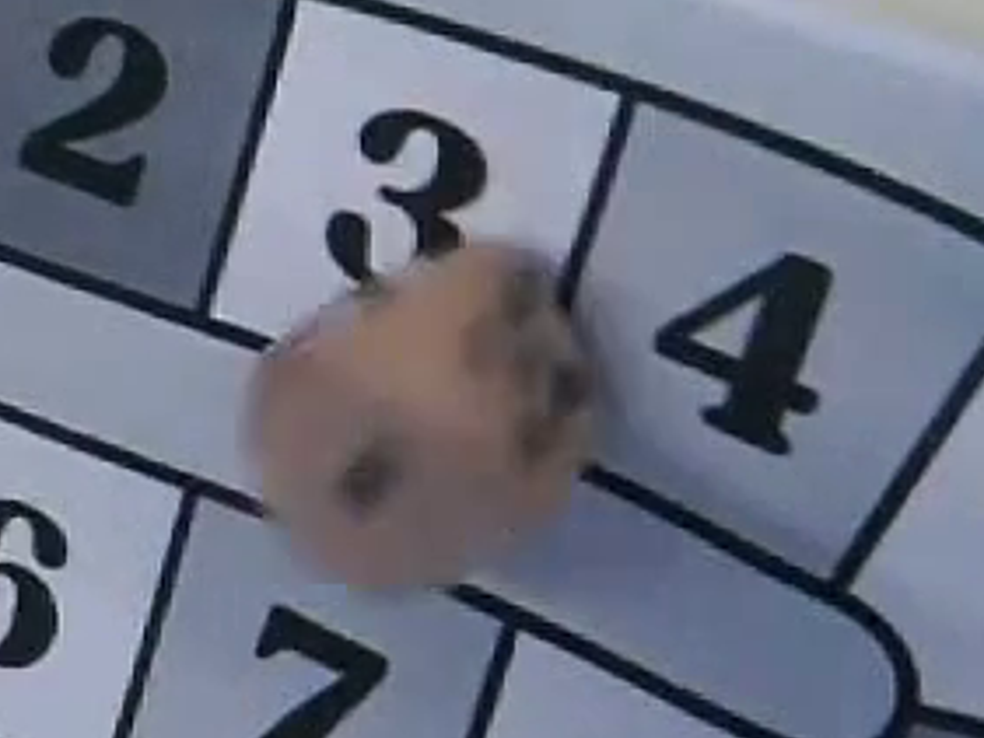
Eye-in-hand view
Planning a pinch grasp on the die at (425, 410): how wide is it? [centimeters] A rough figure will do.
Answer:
4 centimeters
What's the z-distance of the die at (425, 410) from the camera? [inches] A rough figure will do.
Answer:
7 inches
